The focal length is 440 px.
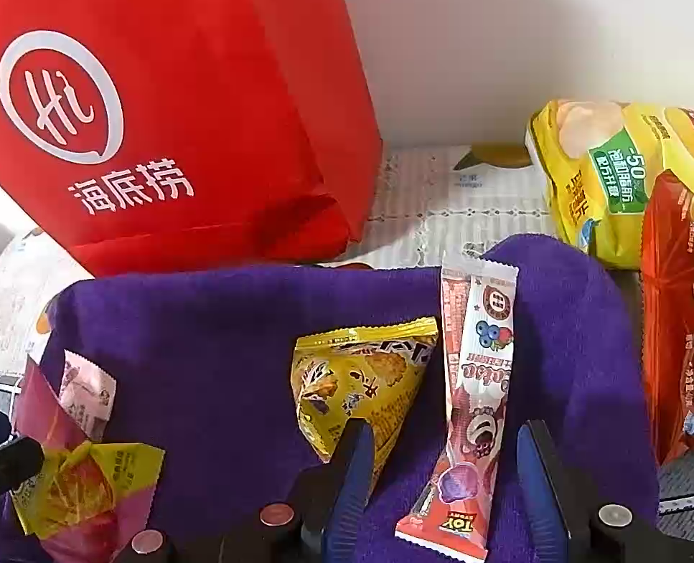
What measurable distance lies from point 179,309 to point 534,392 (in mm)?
190

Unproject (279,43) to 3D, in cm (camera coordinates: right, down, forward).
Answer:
(-3.0, -9.0, 15.0)

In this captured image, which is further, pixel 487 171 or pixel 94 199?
pixel 487 171

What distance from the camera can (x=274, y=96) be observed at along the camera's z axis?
16.3 centimetres

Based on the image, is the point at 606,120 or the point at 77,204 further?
the point at 77,204

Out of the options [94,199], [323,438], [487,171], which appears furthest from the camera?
[487,171]

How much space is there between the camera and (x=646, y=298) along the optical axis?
15.2 cm

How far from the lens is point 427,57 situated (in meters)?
0.254

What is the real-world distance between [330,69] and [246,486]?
0.671ft

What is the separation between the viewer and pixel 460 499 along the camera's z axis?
0.147 meters

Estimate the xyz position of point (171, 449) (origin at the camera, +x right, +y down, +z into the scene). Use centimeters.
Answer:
(-9.9, 8.6, 21.4)

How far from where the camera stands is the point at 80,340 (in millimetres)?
260

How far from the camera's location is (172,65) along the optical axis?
15.0 cm

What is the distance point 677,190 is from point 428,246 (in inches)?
5.50

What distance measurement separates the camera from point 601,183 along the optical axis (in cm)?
17.8

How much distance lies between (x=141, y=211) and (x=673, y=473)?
0.295 meters

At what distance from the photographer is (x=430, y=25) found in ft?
0.776

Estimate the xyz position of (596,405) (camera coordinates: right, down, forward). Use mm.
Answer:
(90, 45, 138)

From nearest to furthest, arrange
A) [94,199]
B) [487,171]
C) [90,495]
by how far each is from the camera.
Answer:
[90,495] < [94,199] < [487,171]

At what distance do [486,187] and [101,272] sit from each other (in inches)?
10.92

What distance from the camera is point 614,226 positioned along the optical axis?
0.570 ft

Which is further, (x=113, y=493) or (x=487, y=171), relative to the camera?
(x=487, y=171)

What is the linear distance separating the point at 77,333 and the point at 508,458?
0.274 meters
